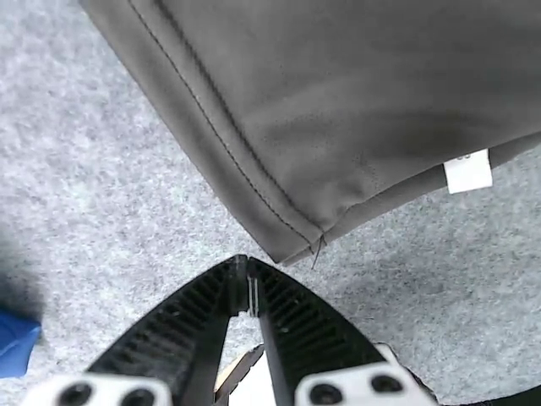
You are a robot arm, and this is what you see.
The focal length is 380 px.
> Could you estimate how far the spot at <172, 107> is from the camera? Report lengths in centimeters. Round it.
The camera is 13 centimeters from the spot at <172, 107>.
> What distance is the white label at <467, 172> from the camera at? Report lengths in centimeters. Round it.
Around 14 centimeters.
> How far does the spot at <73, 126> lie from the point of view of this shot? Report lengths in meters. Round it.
Roughly 0.13 meters from the viewpoint.
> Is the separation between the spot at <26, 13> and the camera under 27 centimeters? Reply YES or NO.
YES.
